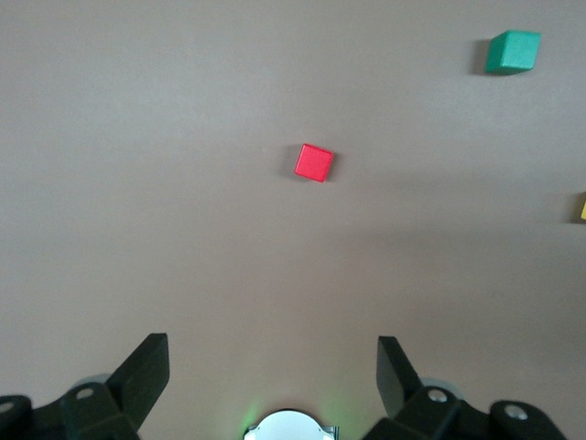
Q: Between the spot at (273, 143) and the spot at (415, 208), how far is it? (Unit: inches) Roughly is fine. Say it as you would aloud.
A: Eleven inches
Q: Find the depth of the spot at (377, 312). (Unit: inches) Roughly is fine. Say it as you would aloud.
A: Twenty-six inches
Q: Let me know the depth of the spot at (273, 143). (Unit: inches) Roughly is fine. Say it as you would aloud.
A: Twenty-four inches
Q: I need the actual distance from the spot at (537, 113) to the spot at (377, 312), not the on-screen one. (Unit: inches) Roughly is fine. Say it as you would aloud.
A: Seventeen inches
